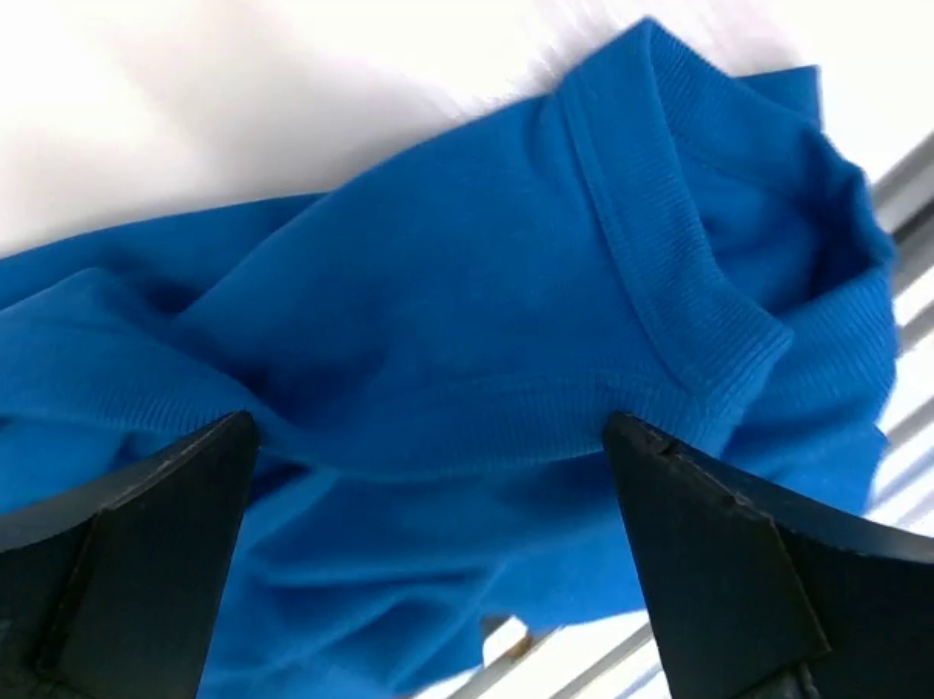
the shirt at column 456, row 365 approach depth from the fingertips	15 mm
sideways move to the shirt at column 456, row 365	5 mm right
